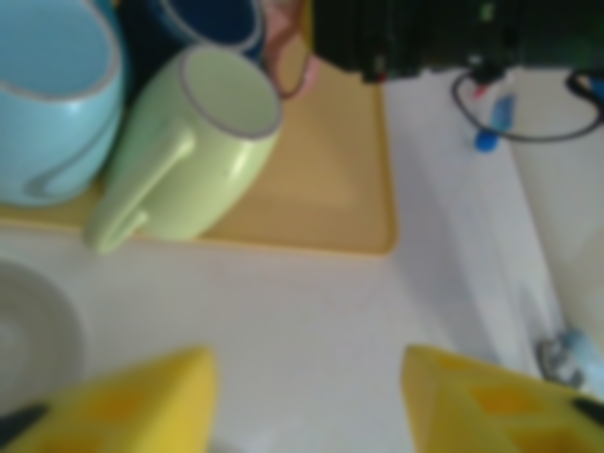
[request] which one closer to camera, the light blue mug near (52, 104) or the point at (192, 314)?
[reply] light blue mug near (52, 104)
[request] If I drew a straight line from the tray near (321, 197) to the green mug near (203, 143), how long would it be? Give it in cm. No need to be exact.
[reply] 19
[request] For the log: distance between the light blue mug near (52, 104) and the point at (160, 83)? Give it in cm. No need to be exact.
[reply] 5
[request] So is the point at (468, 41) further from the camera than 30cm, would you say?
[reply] no
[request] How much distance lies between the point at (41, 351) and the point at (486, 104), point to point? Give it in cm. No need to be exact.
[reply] 64
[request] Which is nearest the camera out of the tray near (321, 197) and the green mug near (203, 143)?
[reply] green mug
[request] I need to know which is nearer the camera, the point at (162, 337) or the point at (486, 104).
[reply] point at (162, 337)
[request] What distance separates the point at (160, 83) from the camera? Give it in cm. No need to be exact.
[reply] 17
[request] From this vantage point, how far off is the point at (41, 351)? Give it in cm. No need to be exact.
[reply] 13
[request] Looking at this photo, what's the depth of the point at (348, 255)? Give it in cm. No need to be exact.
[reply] 35
